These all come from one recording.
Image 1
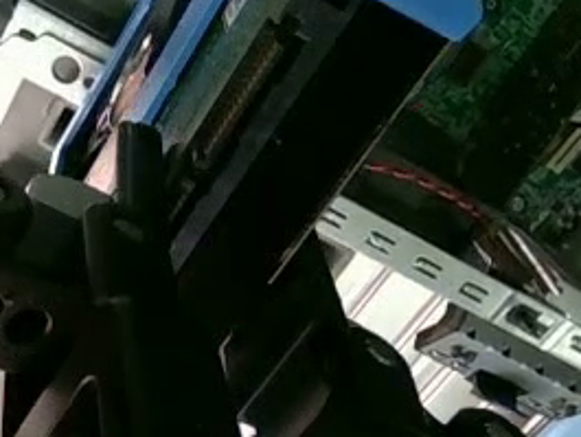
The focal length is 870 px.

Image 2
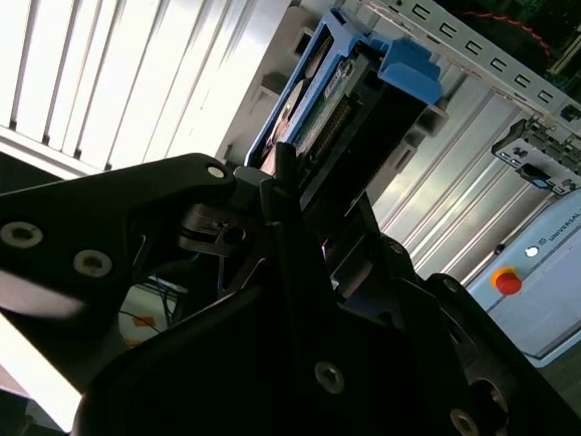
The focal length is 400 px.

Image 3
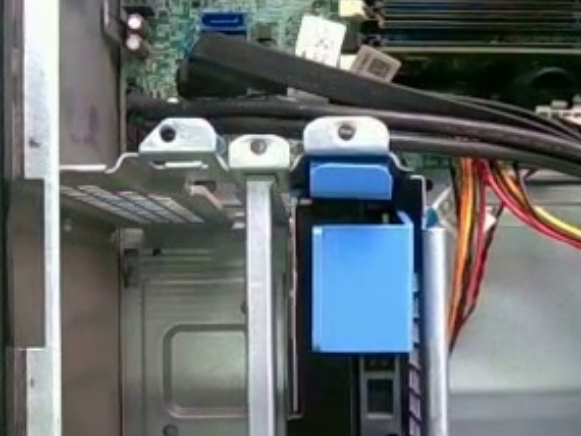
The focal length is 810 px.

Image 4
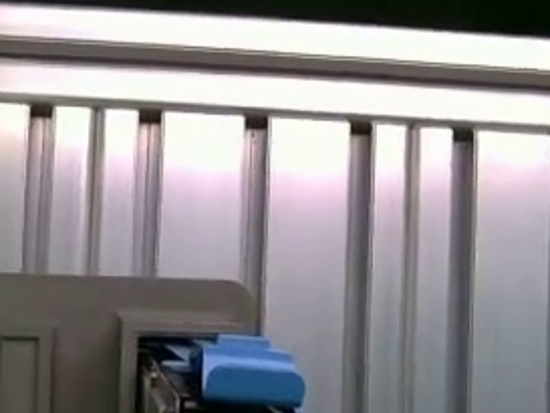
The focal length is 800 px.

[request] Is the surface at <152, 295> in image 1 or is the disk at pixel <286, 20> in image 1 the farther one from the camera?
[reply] It's the disk at pixel <286, 20> in image 1.
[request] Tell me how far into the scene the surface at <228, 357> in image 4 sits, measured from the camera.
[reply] It's 0.135 meters away.
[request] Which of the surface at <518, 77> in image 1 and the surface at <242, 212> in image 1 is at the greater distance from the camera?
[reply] The surface at <518, 77> in image 1 is the farther one.
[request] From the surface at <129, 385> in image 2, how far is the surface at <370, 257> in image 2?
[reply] approx 0.084 meters
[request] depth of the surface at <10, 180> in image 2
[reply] I'd estimate 1.430 meters.
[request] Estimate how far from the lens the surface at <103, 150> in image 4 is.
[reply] Roughly 0.289 meters.
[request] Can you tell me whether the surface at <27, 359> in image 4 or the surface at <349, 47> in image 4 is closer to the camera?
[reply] Should be the surface at <27, 359> in image 4.
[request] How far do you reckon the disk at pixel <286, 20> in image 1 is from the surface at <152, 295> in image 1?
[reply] The distance is about 0.051 meters.
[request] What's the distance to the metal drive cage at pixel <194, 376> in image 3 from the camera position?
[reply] It's about 0.314 meters away.
